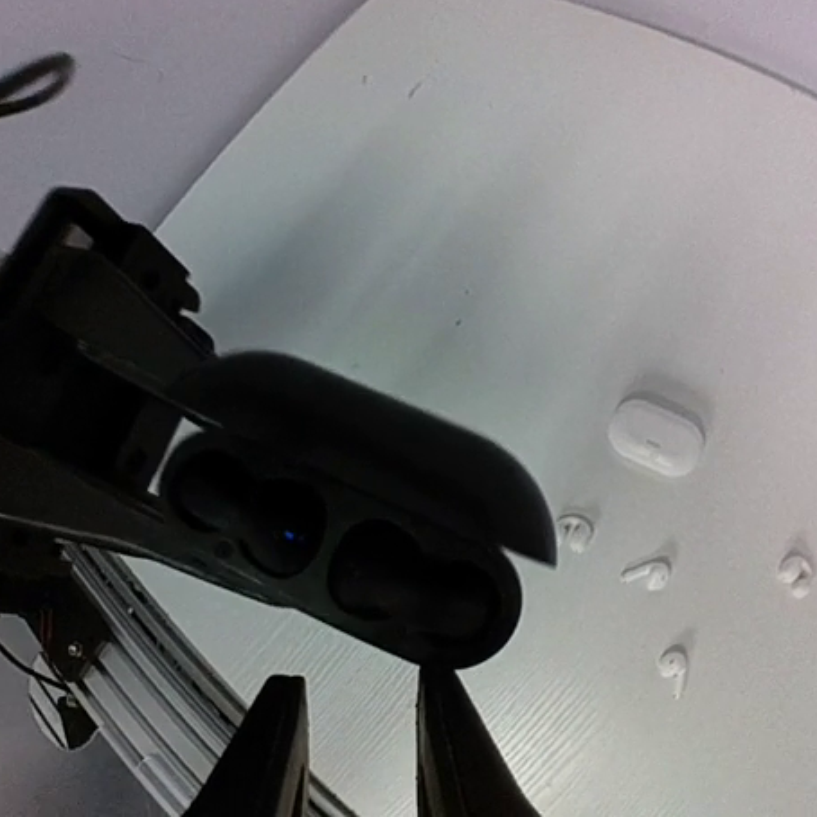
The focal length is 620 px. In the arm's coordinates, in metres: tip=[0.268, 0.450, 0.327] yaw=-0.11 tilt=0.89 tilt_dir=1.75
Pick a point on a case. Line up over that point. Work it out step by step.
Case: at (355, 511)
Going straight down, the gripper lands at: (522, 632)
Error right in the image: about 0.006 m, after correcting for the viewing angle (in raw pixels, the point is left of the landing spot)
Error up in the image: about 0.030 m
Image right, in the arm's axes = (cos(yaw), sin(yaw)) = (cos(-0.11), sin(-0.11)) = (0.994, -0.110)
Image up, in the arm's axes = (-sin(yaw), cos(yaw)) = (0.110, 0.994)
Move = error right * image right + error up * image up = 0.006 * (0.994, -0.110) + 0.030 * (0.110, 0.994) = (0.009, 0.029) m
Goal = tip + move = (0.268, 0.450) + (0.009, 0.029) = (0.277, 0.479) m
Length of the move = sqrt(0.009^2 + 0.029^2) = 0.030 m
Lined up already (within 0.02 m)? 0.030 >= 0.02, so no
